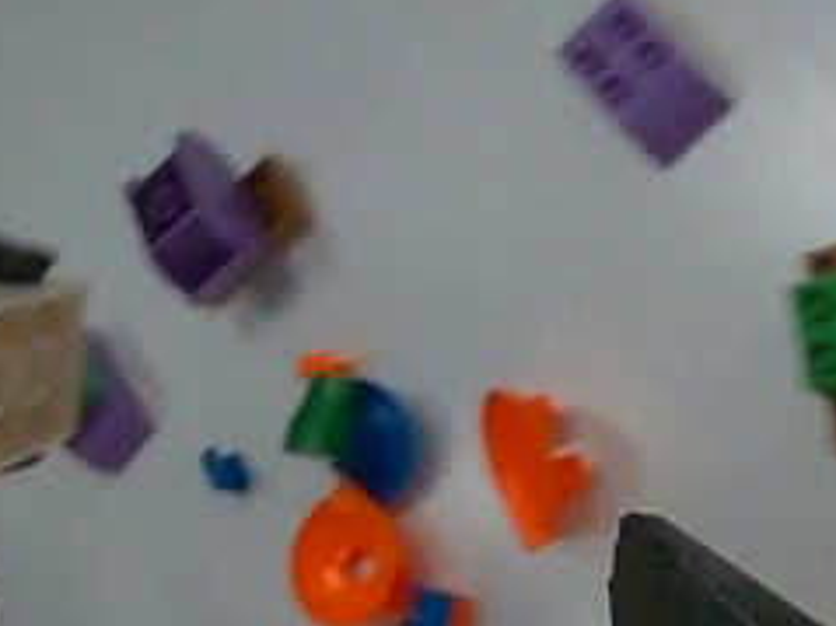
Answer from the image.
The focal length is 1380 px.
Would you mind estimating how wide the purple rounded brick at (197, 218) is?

About 5.4 cm

